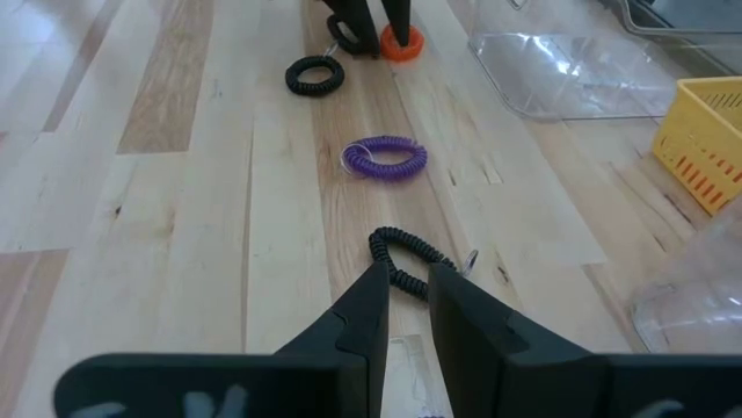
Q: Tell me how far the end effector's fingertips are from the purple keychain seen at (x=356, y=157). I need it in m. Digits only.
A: 0.163
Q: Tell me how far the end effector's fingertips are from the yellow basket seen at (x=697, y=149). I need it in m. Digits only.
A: 0.274
